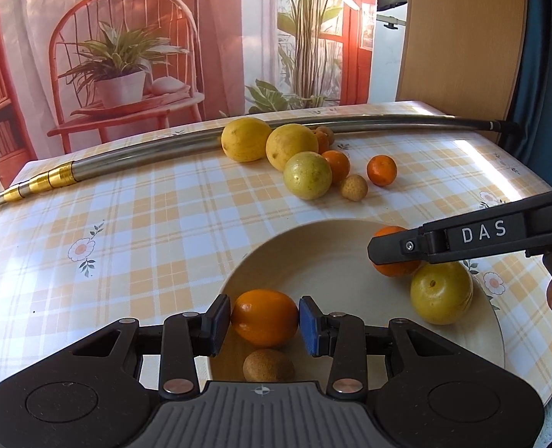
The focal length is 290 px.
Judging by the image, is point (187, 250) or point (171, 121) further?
point (171, 121)

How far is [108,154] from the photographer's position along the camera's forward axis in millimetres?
322

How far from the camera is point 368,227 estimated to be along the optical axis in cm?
22.4

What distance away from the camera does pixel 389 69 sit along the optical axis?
102.9 cm

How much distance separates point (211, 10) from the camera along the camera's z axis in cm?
55.2

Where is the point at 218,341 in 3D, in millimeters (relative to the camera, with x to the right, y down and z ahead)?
(-23, 47, 108)

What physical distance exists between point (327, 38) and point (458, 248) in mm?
770

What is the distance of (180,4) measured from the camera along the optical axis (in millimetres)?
516

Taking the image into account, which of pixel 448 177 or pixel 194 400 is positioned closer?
pixel 194 400

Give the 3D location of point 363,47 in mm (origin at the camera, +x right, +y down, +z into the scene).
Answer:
(261, -519, 701)

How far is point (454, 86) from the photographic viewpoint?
0.569 metres

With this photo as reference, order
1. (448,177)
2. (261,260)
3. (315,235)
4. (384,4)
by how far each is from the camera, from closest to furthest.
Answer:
(261,260) → (315,235) → (448,177) → (384,4)

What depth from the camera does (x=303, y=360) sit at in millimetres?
162

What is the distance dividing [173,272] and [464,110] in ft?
2.498

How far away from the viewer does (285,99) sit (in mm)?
769

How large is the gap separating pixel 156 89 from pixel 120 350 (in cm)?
74.9

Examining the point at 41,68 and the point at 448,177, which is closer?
the point at 448,177

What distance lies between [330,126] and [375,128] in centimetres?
8.3

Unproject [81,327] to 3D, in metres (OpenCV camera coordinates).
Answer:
(-0.148, 0.078, 0.172)

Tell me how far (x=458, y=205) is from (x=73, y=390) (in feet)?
1.201

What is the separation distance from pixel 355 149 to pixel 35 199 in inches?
17.99

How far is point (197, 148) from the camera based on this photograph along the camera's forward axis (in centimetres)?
35.5

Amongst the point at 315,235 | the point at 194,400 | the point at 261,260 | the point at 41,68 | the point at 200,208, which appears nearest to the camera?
the point at 194,400
